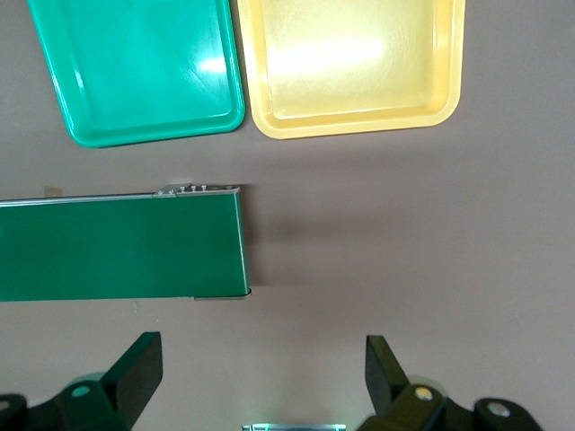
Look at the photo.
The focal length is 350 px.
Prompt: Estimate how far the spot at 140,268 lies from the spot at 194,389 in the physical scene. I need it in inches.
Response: 11.7 in.

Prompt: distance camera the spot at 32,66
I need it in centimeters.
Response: 48.0 cm.

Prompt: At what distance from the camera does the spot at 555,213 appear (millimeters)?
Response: 499 mm.

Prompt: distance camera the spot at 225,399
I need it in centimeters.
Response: 64.8 cm.

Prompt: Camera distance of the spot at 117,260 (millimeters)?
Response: 487 mm.

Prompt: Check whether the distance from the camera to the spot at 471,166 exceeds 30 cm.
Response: Yes.

